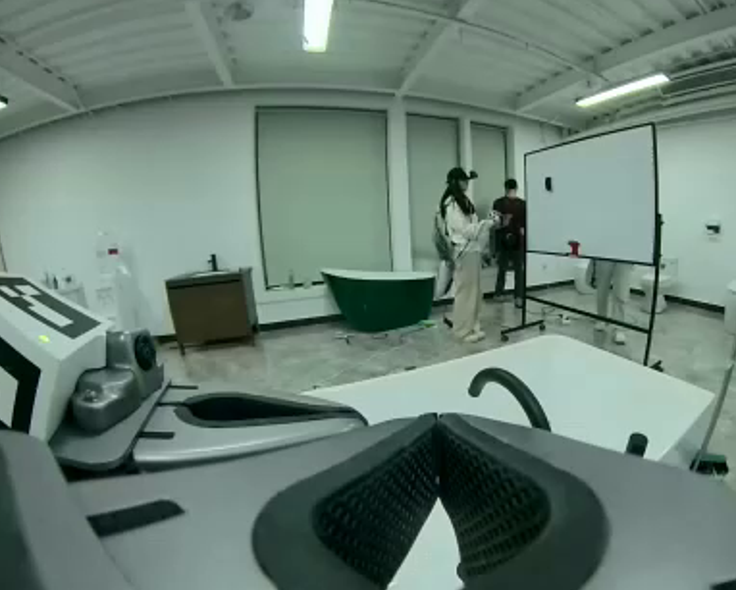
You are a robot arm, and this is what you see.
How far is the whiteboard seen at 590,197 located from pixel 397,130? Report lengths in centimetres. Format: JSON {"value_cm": 323}
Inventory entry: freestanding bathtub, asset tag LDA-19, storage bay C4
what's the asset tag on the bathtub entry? The bathtub's asset tag is LDA-19.
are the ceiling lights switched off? No, they're lit.
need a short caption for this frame People by a whiteboard in a bathroom fixture showroom
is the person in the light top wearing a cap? Yes, they have a dark cap on.
